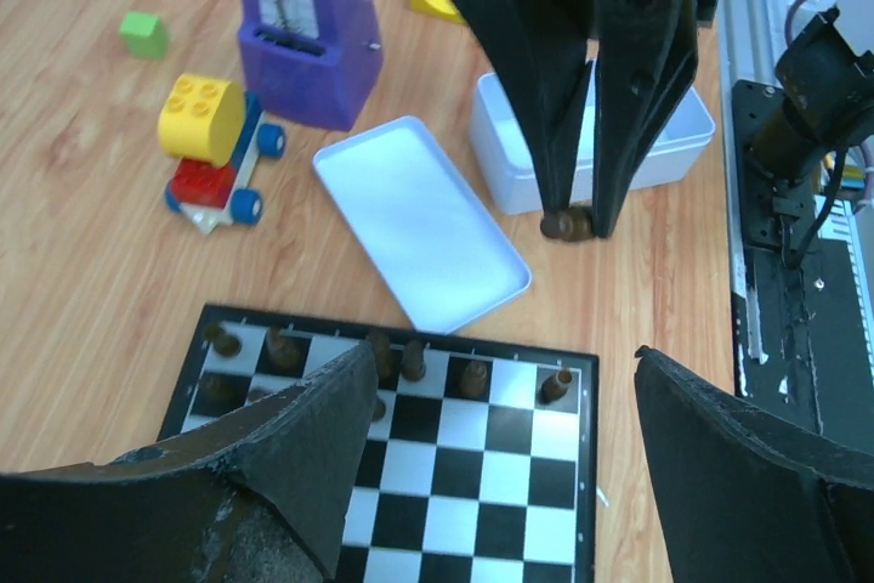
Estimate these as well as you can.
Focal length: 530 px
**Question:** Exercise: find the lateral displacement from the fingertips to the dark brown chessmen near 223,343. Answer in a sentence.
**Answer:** The sideways correction needed to align the end effector with the dark brown chessmen near 223,343 is 187 mm to the left.

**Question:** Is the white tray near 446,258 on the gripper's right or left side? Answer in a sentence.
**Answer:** The side of the gripper that the white tray near 446,258 is on is the left.

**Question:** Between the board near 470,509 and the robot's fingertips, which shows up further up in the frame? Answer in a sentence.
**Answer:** In the frame, the robot's fingertips appear further up.

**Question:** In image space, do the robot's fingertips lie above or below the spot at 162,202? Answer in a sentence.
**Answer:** The robot's fingertips appear below the spot at 162,202 in the frame.

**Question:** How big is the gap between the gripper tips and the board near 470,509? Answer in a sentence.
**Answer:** The gap between the jaw tips and the board near 470,509 is about 219 mm.

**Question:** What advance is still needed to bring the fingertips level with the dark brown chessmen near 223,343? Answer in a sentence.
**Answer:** In the pointing direction, the distance still to close between the jaws and the dark brown chessmen near 223,343 is 110 mm.

